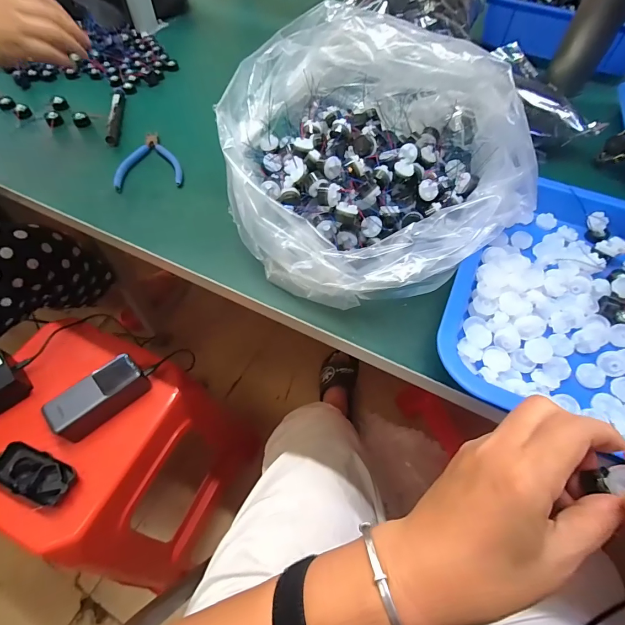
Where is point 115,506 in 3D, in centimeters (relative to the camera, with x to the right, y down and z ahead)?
(-27.6, 27.1, 51.4)

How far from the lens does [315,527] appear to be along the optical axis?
0.44 m

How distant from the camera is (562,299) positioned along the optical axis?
1.160ft

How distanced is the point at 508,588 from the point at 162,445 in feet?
1.73

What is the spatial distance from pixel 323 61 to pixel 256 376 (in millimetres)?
828

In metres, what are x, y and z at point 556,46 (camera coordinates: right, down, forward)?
(0.397, -0.434, 0.595)

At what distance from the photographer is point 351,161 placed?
1.209 feet

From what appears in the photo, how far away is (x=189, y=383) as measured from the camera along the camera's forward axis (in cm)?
62.9

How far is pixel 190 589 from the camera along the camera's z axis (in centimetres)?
43.4

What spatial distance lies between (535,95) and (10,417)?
88.3cm

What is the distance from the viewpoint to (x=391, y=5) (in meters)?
0.52

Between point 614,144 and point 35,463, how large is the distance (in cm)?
89.2

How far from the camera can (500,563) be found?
173mm

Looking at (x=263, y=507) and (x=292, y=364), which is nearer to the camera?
(x=263, y=507)

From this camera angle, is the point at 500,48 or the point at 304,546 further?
the point at 500,48

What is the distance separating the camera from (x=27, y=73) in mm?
584

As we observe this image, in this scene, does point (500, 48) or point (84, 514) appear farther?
point (500, 48)

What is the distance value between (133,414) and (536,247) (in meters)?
0.59

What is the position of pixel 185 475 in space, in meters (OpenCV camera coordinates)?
(-0.340, 0.434, 0.979)

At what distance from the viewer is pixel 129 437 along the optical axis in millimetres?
543

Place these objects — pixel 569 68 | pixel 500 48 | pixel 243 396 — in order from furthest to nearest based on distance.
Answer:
pixel 243 396 → pixel 500 48 → pixel 569 68

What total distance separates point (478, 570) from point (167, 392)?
51.2 cm

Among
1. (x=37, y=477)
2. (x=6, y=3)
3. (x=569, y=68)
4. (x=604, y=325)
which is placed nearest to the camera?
(x=604, y=325)
